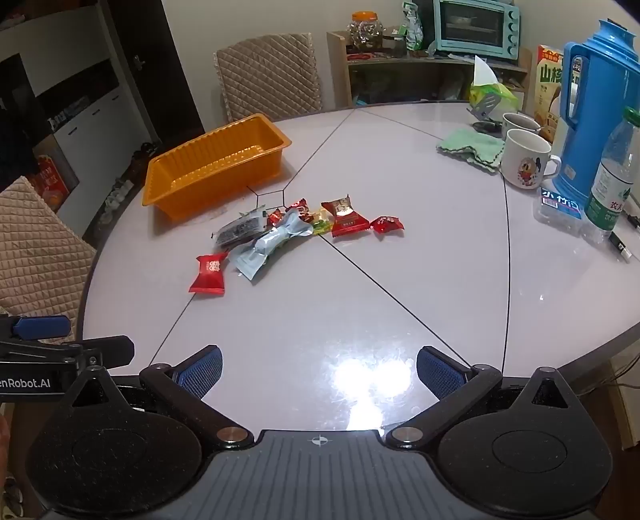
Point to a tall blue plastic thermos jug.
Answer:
[596,104]

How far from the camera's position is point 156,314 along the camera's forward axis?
0.37m

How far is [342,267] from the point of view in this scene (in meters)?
0.37

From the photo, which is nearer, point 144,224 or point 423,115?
point 144,224

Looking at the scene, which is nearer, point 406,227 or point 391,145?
point 406,227

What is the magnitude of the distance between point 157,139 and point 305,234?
3.36m

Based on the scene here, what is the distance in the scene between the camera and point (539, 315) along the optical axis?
0.930 feet

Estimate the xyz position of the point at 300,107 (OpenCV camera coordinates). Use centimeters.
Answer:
(-8.6, -76.3, 119.6)

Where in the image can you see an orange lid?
(365, 15)

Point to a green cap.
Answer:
[631, 117]

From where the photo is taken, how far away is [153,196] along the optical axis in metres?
0.47

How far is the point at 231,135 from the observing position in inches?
23.15

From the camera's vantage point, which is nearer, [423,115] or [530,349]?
[530,349]

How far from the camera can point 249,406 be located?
10.94 inches

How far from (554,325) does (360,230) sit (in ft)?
0.92

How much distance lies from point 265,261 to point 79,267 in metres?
0.94

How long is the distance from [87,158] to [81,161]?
3.37 inches

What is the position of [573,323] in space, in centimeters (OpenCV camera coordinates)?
(31.1, 5.7, 26.4)

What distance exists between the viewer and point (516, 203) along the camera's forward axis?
401 mm

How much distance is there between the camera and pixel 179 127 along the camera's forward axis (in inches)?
108.27
